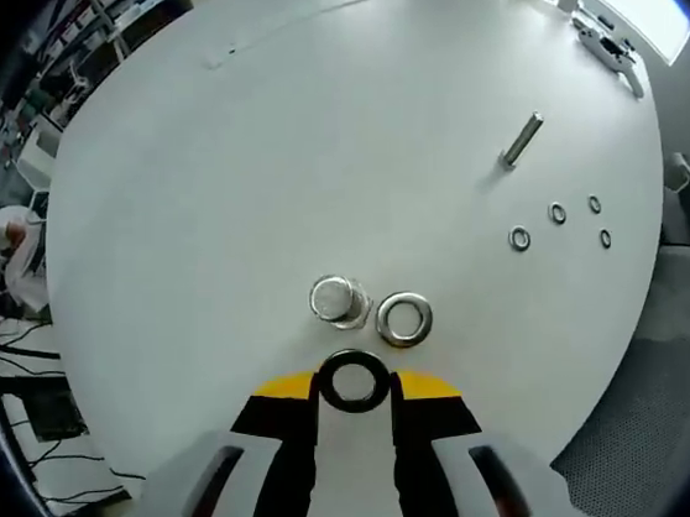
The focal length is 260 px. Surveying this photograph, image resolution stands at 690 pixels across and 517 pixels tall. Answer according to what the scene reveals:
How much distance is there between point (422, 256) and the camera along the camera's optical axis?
0.175 meters

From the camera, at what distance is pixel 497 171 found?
0.184 metres

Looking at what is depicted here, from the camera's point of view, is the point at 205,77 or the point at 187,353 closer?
the point at 187,353

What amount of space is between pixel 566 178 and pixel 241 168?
0.307 m

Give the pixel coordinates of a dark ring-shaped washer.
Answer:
(353, 380)

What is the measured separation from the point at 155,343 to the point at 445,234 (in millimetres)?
259

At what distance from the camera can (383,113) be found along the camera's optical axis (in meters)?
0.208

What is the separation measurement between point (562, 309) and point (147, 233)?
14.92 inches

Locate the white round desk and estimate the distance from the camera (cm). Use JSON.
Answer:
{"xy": [309, 141], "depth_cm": 20.7}

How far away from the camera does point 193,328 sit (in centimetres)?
17.9

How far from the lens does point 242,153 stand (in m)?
0.212

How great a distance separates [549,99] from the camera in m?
0.203

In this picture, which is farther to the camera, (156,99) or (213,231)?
(156,99)

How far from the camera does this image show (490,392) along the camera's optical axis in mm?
147

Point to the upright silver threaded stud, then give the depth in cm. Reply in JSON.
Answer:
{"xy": [338, 299], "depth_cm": 10.1}

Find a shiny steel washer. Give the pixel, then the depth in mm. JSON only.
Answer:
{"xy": [404, 319], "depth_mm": 160}

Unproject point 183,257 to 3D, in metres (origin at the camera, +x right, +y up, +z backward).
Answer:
(-0.139, 0.001, -0.194)

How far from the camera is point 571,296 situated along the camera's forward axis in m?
0.153

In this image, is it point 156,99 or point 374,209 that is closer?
point 374,209

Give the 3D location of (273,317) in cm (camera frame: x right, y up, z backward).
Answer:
(-5.0, -4.1, -17.5)
